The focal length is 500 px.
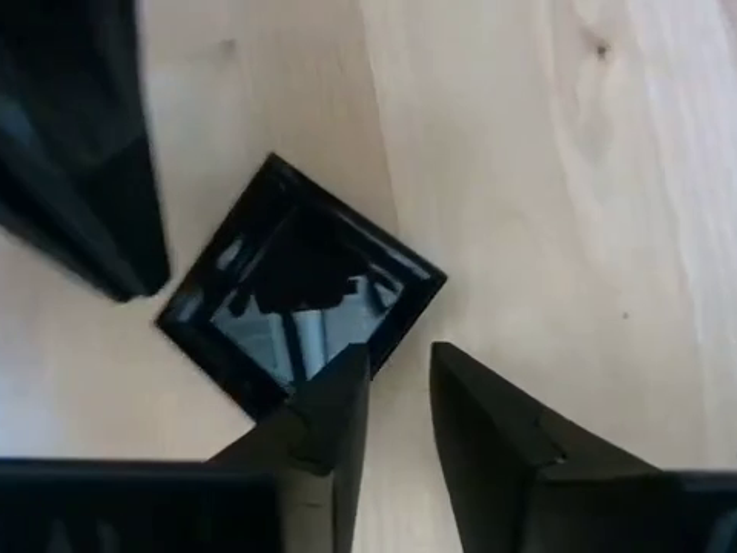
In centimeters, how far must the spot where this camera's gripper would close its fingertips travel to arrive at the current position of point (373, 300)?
3.7

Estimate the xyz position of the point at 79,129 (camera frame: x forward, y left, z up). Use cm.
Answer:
(10.3, 6.1, 3.1)

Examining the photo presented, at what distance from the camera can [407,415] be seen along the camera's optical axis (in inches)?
5.53

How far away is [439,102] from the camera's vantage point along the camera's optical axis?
0.492ft

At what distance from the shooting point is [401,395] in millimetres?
142

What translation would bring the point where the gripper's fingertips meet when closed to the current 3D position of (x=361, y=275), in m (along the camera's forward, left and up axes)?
(0.035, 0.009, 0.020)

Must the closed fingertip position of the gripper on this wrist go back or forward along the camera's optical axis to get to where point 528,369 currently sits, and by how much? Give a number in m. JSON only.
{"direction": "forward", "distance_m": 0.023}

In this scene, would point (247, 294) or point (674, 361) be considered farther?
point (247, 294)

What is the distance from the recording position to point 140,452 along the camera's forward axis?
0.543ft

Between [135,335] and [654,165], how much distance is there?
170 mm

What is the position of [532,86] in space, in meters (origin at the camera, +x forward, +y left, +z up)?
(0.143, -0.046, 0.054)

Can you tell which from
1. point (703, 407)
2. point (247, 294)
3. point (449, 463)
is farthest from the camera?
point (247, 294)

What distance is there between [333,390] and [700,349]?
9.6cm

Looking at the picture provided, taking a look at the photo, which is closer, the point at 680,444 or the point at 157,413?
the point at 680,444

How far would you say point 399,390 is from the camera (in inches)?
5.59

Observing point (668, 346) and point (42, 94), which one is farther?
point (668, 346)

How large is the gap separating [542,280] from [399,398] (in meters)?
0.051

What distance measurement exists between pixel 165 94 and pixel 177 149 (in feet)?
0.076

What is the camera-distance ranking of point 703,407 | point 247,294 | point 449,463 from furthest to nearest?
point 247,294 > point 703,407 > point 449,463

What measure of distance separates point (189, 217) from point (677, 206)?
0.484 feet

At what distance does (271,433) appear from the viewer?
0.065 meters

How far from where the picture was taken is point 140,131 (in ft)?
0.390

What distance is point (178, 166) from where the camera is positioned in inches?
6.91

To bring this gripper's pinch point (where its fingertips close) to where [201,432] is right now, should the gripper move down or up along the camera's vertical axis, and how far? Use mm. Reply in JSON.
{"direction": "down", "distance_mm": 31}

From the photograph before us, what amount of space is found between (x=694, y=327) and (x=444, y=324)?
2.41 inches

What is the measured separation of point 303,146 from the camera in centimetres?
16.2

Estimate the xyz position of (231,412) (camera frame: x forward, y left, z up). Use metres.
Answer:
(0.158, 0.044, -0.044)
